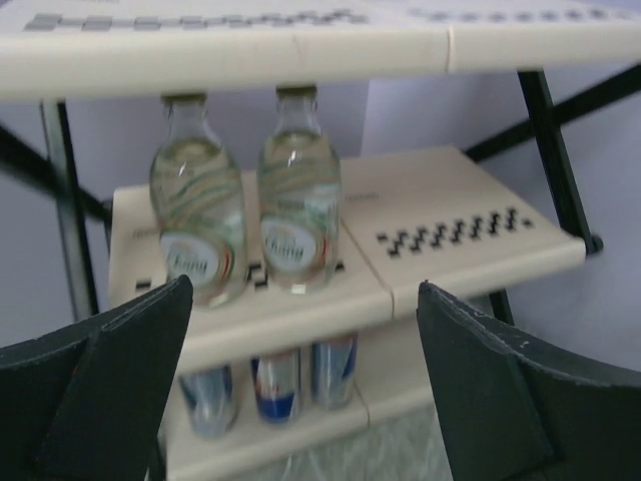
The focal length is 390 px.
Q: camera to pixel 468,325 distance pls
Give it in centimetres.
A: 10.0
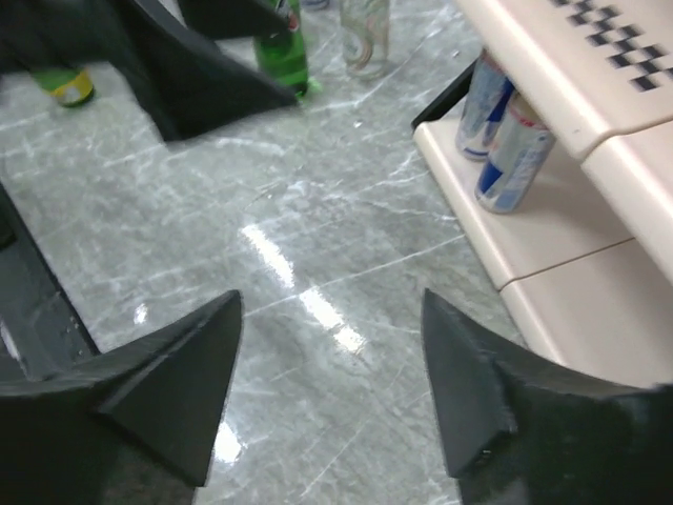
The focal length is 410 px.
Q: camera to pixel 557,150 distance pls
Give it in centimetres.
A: 49.3
